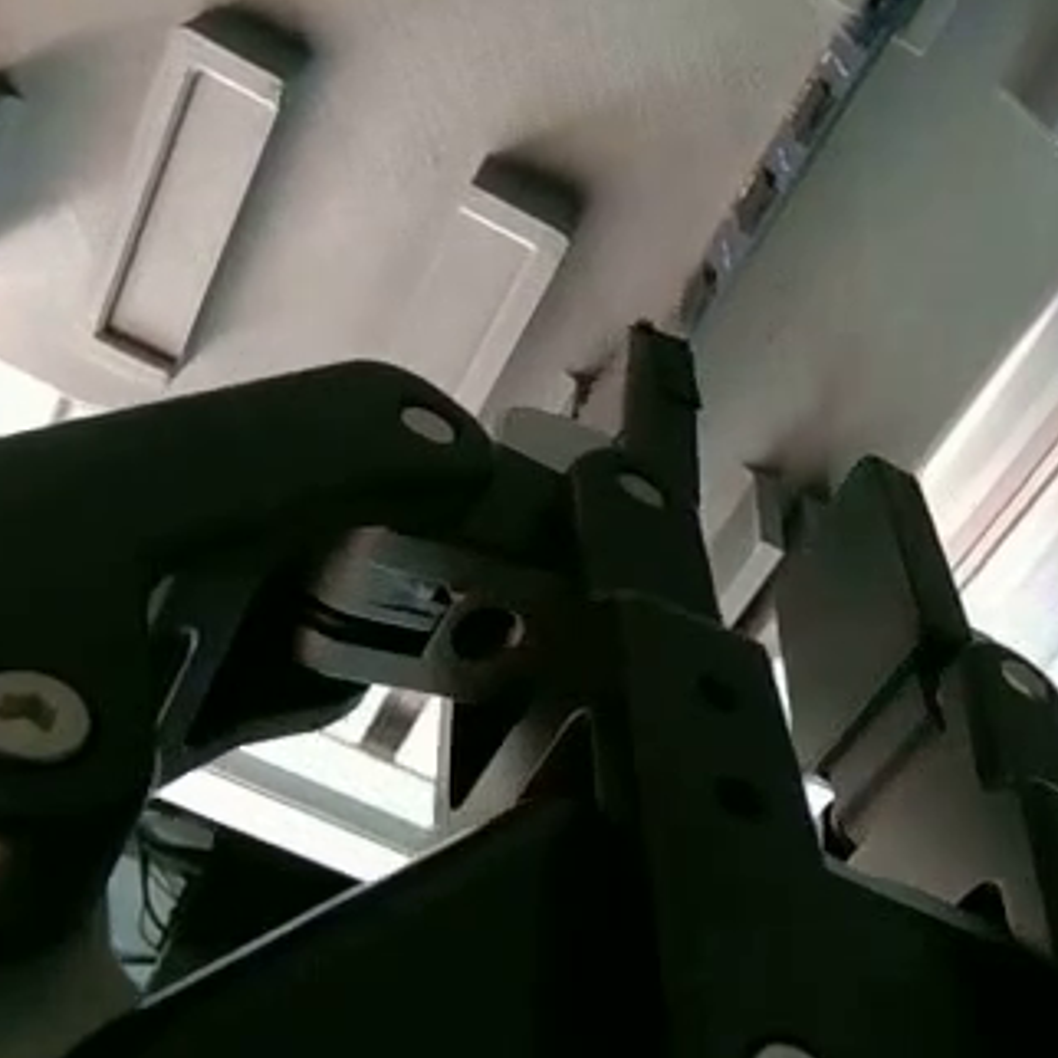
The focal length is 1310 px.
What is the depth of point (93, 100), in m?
0.202
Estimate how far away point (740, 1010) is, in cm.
6.9
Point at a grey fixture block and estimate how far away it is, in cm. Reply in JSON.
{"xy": [225, 70], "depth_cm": 18.8}
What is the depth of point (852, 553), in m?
0.149
